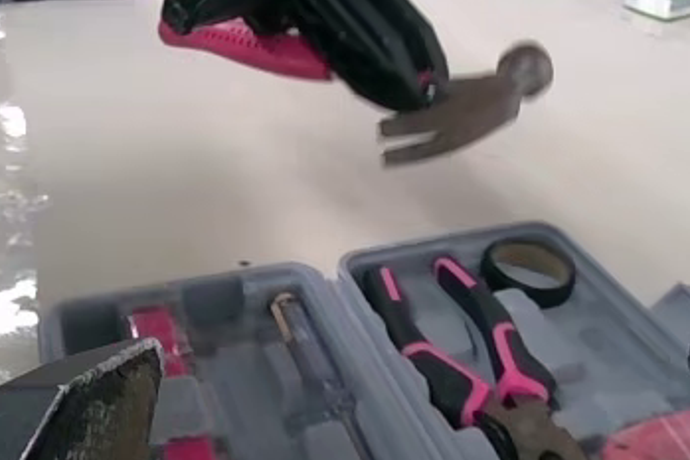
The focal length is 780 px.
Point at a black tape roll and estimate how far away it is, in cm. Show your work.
Location: (522, 265)
Endpoints: (487, 253), (573, 286)
Apparent size = sqrt((573 - 487)^2 + (286 - 253)^2) = 92 px
True size ≈ 4.3 cm
Distance from the camera = focal length * true size / apparent size = 780 * 4.3 / 92 = 36.5 cm
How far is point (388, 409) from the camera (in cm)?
28.2
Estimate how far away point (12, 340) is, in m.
0.336
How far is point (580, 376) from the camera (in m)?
0.309
